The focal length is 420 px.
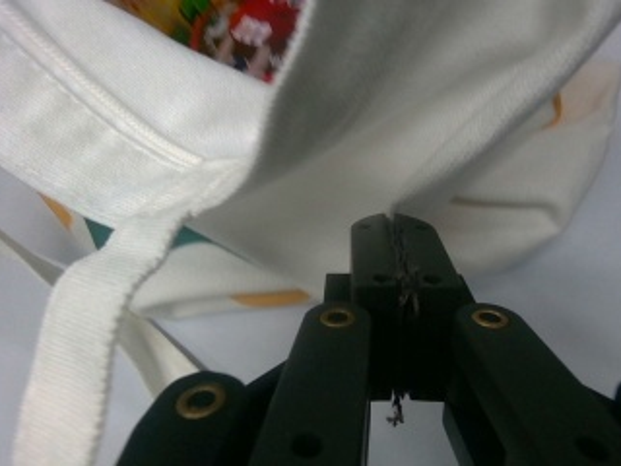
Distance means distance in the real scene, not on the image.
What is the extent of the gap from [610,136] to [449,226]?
0.098 meters

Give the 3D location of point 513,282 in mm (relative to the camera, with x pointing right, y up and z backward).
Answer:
(82, -20, -164)

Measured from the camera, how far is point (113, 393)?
17.8 cm

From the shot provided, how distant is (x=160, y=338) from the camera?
0.597 ft

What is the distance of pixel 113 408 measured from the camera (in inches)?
6.95

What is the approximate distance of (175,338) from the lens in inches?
7.26

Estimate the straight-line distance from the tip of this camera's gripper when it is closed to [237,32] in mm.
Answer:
102

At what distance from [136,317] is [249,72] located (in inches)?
4.40

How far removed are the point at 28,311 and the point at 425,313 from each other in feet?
0.695

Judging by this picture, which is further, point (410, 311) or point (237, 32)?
point (237, 32)

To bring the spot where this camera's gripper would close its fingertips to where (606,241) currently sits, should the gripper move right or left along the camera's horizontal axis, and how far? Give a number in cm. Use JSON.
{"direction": "right", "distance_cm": 10.3}

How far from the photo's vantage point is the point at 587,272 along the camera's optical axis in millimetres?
158

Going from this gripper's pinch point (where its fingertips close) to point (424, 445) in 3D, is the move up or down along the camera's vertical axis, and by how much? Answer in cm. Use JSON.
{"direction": "down", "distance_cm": 6.2}

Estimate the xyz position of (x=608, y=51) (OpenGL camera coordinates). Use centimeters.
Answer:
(15.6, 9.5, -20.7)

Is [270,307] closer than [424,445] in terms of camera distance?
No

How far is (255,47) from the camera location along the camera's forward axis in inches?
5.87

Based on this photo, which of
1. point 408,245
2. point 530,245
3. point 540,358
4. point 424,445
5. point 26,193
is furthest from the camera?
point 26,193

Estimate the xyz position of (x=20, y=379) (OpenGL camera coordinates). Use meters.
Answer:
(-0.127, -0.065, -0.196)

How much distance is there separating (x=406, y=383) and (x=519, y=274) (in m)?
0.110

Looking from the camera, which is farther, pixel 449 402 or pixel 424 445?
pixel 424 445

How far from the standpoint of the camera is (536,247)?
163 millimetres

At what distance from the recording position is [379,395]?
0.267ft

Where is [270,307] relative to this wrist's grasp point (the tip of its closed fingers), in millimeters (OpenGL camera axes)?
(-34, -22, -64)

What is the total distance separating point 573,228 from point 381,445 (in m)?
0.118

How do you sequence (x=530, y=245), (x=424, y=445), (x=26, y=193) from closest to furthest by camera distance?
(x=424, y=445), (x=530, y=245), (x=26, y=193)

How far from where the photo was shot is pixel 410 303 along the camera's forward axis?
0.256 feet

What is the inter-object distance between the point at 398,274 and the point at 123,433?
0.478ft
